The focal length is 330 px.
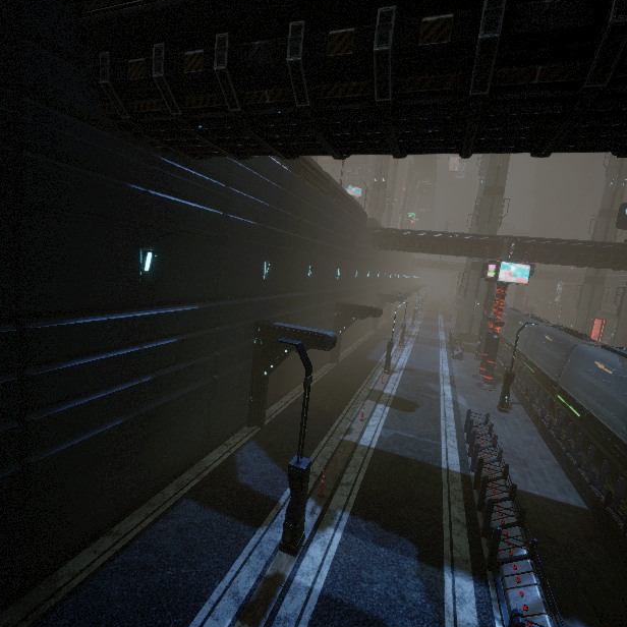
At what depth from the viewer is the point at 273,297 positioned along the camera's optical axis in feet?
51.5

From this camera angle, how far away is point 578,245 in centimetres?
2782

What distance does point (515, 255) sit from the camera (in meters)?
30.0

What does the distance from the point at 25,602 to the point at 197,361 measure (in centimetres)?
646

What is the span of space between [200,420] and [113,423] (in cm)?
394

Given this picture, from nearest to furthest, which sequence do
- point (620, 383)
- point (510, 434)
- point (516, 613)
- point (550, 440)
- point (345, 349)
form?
point (516, 613) < point (620, 383) < point (550, 440) < point (510, 434) < point (345, 349)

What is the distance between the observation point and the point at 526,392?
68.7 feet

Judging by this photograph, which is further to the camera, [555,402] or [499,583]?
[555,402]

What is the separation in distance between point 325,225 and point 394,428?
1267 cm

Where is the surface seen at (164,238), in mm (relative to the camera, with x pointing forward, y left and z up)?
(9313, 4251, 2138)

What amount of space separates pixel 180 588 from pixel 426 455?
1037 centimetres

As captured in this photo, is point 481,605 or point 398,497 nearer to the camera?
point 481,605

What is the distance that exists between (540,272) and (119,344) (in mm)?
89034

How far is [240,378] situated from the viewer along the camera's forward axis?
1395cm

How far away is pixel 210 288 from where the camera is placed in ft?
37.8

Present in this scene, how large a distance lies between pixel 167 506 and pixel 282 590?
14.2 feet

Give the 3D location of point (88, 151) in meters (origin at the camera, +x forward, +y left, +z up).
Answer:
(6.84, 4.72, 3.40)

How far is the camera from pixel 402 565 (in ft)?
28.6

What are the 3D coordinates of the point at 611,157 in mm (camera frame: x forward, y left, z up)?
(42594, -39547, 20787)

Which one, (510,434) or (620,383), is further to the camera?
(510,434)

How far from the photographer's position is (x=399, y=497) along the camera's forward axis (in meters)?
11.4

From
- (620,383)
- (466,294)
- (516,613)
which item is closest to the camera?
(516,613)

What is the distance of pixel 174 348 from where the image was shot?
1006cm
